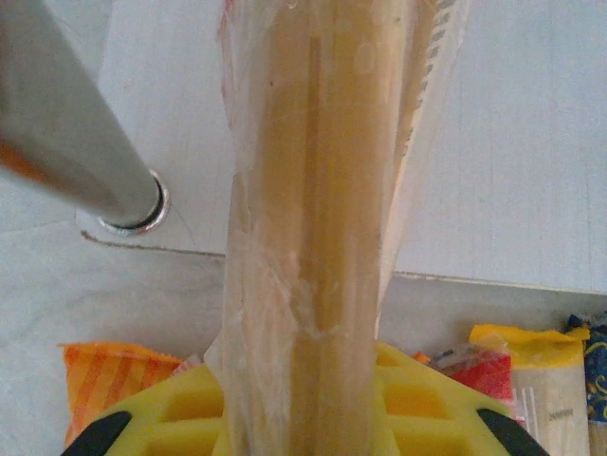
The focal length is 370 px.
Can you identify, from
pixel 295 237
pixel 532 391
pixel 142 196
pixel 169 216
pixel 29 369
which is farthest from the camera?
pixel 532 391

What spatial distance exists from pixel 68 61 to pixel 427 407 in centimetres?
8.7

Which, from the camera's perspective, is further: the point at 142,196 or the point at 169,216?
the point at 169,216

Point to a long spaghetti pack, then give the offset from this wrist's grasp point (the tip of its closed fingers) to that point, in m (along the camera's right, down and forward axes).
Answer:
(318, 190), offset (0.002, -0.041, -0.039)

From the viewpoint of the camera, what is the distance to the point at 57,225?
206mm

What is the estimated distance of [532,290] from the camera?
0.278 meters

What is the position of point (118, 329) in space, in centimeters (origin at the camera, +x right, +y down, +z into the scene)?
(-10.0, 5.6, 20.6)

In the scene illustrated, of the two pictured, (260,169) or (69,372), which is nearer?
(260,169)

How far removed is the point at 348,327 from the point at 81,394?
0.170 metres

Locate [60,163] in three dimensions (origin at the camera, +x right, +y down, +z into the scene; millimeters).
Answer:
(-47, -13, 73)

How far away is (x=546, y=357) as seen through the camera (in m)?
0.245

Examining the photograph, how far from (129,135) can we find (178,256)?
3.23 inches

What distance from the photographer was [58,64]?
0.062 m

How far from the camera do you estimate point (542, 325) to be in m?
0.276

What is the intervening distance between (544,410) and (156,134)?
27.9 cm

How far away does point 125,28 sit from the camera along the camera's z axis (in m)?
0.164

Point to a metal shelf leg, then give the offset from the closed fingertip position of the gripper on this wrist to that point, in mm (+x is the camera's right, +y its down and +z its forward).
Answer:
(76, 123), offset (-44, -56, -21)

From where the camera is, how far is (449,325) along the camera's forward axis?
10.10 inches

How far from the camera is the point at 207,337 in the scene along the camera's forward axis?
0.217m
